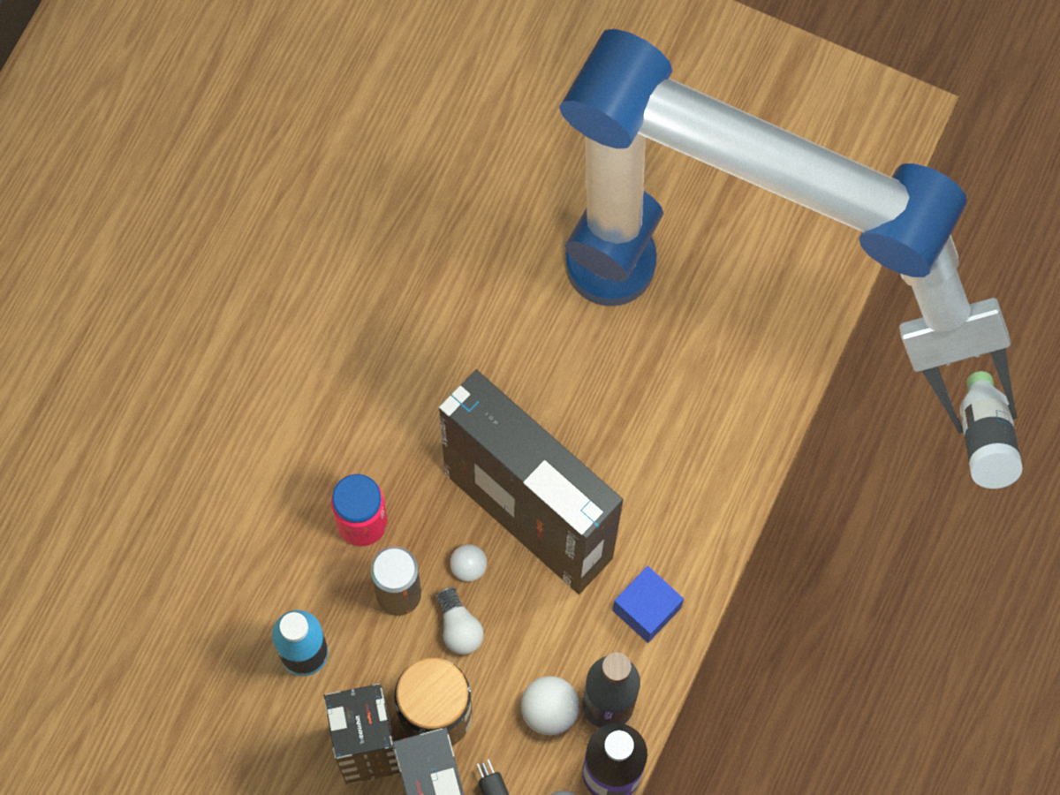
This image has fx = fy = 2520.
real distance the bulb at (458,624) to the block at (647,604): 0.2 m
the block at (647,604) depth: 2.9 m
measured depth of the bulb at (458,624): 2.9 m
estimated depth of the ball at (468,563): 2.9 m
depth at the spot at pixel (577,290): 3.0 m
